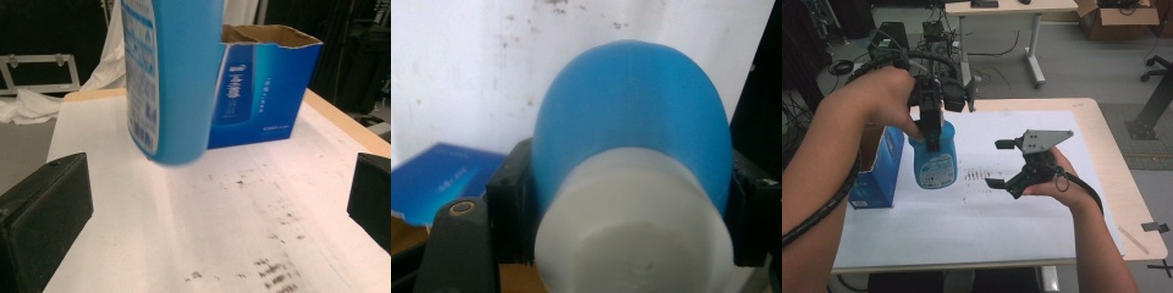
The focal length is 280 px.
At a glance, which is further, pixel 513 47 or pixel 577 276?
pixel 513 47

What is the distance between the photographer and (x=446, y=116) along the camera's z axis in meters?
0.384

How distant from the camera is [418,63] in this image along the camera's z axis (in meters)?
0.358

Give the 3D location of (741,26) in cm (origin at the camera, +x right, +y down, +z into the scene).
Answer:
(17.5, -13.5, 30.3)

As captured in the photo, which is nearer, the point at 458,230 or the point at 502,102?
the point at 458,230

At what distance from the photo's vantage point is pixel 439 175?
12.65 inches

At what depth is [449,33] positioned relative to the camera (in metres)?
0.339

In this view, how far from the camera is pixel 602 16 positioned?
31.4 cm

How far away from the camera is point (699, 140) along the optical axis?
7.7cm

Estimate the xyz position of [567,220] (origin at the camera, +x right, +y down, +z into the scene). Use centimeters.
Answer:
(-0.4, 1.6, 5.9)

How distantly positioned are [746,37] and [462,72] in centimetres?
34.6

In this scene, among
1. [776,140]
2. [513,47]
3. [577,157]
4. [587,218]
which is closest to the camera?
[587,218]

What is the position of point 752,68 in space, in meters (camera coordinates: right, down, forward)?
(0.278, -0.130, 0.452)

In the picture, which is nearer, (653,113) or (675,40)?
(653,113)

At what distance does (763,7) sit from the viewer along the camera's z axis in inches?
11.55

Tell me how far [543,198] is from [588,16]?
11.17 inches

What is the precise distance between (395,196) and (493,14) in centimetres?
22.4

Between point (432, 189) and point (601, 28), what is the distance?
25.8cm

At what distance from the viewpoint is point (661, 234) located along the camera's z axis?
5.5 centimetres

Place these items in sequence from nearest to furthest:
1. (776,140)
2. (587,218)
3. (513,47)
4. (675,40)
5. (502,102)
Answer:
(587,218), (675,40), (513,47), (502,102), (776,140)

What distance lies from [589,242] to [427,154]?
1.221 feet

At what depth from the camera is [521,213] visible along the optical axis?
0.080 metres

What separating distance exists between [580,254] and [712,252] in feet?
0.091
